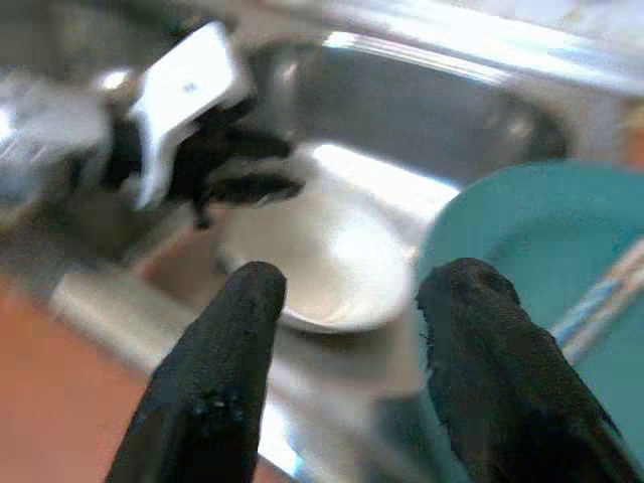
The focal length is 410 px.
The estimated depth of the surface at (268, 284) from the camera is 9.2 cm.
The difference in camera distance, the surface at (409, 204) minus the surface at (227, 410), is 43.0 cm.
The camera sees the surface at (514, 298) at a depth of 8.3 cm.
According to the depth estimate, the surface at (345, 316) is 34.4 cm from the camera.
